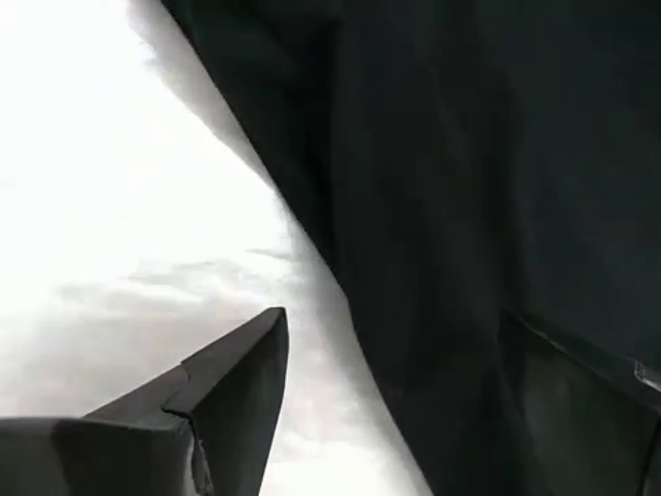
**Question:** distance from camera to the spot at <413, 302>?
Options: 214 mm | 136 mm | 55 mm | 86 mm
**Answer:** 136 mm

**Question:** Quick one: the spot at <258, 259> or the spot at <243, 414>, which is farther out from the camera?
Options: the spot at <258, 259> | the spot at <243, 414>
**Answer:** the spot at <258, 259>

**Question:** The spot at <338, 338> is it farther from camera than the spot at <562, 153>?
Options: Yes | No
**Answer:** No

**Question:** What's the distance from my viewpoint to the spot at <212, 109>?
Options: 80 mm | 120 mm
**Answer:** 120 mm

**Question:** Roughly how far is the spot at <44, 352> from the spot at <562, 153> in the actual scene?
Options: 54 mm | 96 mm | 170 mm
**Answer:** 170 mm

